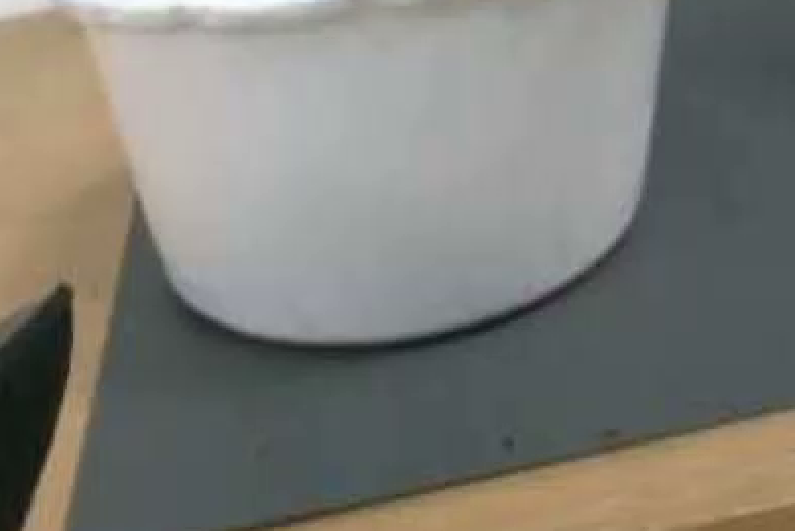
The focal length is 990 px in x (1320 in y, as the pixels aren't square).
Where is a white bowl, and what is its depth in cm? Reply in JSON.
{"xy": [375, 60], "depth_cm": 26.7}
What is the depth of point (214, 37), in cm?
27.2
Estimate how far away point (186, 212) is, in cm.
31.9
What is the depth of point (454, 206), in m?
0.292
